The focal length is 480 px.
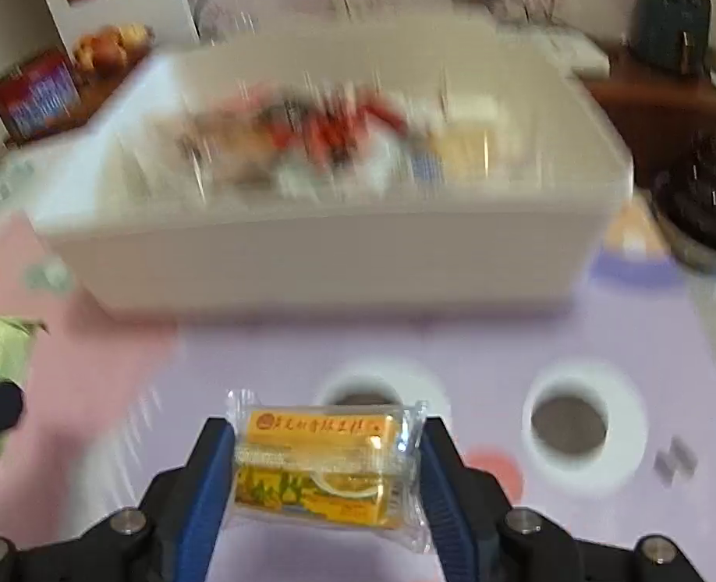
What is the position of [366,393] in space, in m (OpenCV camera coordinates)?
(0.005, 0.051, 0.232)

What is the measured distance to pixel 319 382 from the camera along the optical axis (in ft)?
0.78

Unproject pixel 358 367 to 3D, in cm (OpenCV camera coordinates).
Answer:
(0.0, 3.9, 24.2)

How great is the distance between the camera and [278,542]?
0.19m

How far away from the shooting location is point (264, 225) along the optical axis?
20.6 centimetres

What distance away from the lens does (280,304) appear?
0.26 metres

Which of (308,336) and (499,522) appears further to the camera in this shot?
(308,336)

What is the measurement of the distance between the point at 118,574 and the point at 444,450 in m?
0.07

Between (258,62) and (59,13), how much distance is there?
131.9 centimetres

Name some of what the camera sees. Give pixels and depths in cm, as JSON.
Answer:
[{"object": "yellow snack packet", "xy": [321, 468], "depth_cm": 10.6}, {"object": "dark pot", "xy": [712, 197], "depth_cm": 96.5}]

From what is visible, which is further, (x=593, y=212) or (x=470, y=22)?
(x=470, y=22)

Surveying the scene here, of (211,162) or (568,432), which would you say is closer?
(568,432)

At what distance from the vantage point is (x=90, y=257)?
22.8 centimetres

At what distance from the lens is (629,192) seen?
18.3 cm

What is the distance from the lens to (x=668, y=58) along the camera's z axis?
1.05 metres

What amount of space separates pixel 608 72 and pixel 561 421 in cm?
125.4

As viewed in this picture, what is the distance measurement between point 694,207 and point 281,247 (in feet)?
4.09

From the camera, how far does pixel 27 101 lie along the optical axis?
0.92 m
